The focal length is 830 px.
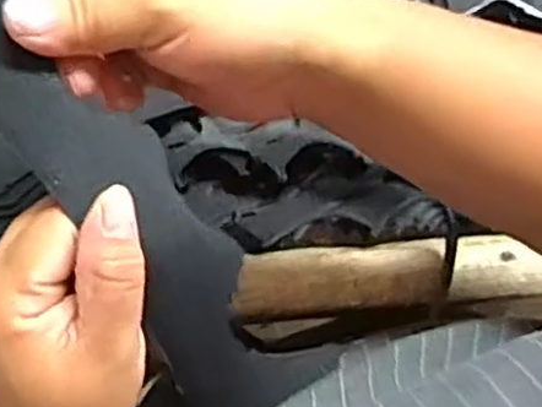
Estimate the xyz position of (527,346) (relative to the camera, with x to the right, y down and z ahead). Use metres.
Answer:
(0.088, 0.049, 0.296)

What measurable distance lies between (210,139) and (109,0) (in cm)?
18.1

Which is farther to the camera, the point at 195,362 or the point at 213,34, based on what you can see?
the point at 195,362

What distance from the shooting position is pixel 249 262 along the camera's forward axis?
18.48 inches

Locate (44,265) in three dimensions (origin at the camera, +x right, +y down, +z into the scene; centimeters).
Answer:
(-8.0, 2.2, 28.8)

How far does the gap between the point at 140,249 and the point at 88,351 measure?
40mm

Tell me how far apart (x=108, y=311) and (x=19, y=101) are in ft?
0.270

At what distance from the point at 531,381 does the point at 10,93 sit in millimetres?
202

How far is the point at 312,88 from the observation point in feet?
1.044

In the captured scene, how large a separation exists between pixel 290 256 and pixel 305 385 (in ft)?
0.443

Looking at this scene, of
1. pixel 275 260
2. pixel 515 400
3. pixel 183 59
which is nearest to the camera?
pixel 515 400

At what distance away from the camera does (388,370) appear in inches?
13.07

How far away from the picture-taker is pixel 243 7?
29.7 centimetres

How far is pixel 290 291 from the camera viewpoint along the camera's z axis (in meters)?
0.464

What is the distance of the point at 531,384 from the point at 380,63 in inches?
4.83

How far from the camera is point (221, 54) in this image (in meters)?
0.300

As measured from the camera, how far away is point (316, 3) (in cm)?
31.1

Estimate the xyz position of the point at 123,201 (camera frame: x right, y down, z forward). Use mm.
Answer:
(-52, -1, 289)

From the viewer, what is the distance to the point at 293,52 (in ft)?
0.993

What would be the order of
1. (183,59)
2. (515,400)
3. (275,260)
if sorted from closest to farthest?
1. (515,400)
2. (183,59)
3. (275,260)

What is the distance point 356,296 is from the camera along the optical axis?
466mm

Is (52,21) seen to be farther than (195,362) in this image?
No

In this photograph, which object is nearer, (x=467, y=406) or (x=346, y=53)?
(x=467, y=406)
